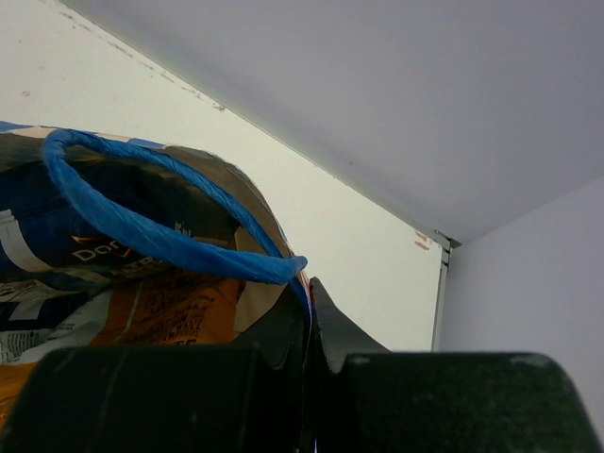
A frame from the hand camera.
Of the two, point (455, 86) and point (31, 301), which is closest to the camera?
Point (31, 301).

Could you tell me how far apart point (455, 86) and point (374, 76) really are?
0.106 m.

Which lies at the greater depth: point (544, 108) or point (375, 188)?
Point (375, 188).

quick check: point (374, 76) or point (578, 50) closer to cam?
Point (578, 50).

Please tell me the depth of point (84, 47) as seen from the camera.
0.494 m.

distance point (375, 188) and point (31, 301)
0.521 m.

Compute the norm of the vector from point (544, 108) to point (578, 50).
0.073 m.

